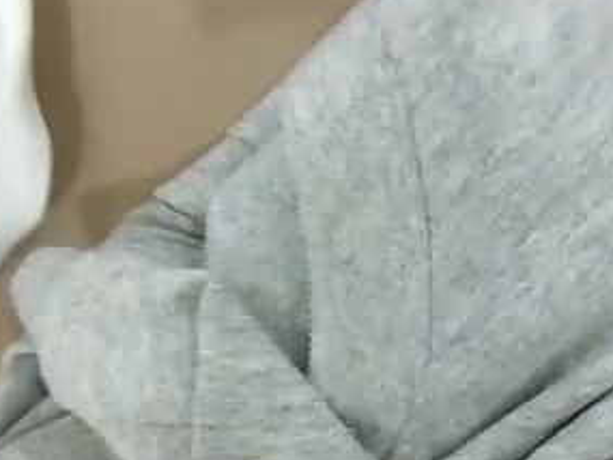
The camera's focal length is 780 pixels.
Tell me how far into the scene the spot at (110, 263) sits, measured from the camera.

131 mm.

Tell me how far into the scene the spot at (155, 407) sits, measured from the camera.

125 mm.

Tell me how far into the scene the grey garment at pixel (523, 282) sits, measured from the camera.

116 mm.

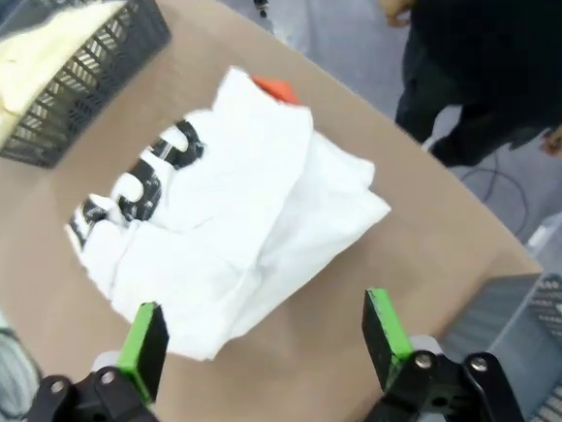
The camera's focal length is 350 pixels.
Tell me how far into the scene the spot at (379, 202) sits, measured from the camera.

306 mm.

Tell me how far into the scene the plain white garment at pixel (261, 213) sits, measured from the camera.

297 mm.

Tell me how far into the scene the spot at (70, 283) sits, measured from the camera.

422 mm.

